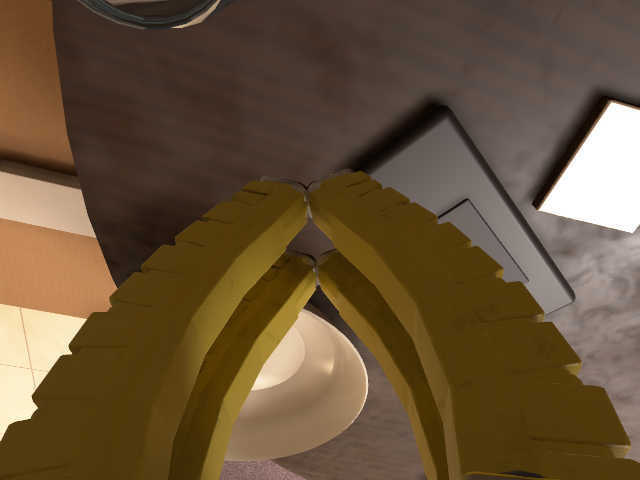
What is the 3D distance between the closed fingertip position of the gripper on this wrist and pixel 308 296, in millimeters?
23

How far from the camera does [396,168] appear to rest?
29.3cm

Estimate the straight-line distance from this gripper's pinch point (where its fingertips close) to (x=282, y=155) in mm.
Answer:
166

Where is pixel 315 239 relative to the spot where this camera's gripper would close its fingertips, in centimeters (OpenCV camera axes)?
(-0.1, 0.2, 19.8)

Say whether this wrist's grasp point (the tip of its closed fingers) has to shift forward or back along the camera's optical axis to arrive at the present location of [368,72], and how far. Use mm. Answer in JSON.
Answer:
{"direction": "forward", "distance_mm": 120}

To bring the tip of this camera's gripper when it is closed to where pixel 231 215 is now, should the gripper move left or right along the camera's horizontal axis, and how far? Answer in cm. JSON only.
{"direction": "left", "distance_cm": 2.3}

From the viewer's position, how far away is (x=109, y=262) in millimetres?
361

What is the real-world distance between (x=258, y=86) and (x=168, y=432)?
0.24 m

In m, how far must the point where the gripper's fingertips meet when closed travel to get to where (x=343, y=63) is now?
0.16

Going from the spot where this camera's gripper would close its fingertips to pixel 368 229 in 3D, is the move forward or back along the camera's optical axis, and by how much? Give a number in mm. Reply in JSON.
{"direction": "back", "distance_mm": 39}

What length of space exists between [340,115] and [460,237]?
0.673ft

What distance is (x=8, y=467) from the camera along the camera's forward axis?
0.202ft

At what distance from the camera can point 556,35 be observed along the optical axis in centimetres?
25.6

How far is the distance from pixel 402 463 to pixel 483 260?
1.887 feet

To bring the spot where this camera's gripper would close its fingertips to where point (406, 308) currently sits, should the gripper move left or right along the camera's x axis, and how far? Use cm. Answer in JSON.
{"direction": "right", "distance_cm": 2.2}

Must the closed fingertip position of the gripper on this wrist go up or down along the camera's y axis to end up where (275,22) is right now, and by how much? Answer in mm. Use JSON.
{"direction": "up", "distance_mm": 131}

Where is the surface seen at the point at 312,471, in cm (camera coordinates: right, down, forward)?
(-1.1, 33.1, 57.9)

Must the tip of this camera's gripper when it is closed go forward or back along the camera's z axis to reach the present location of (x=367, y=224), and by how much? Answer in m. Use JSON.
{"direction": "back", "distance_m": 0.038}

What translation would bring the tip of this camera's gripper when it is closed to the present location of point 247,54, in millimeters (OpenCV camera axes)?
(-44, -116, 113)

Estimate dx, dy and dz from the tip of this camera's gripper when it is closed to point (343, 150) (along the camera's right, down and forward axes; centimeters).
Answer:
(2.0, -6.3, 15.1)
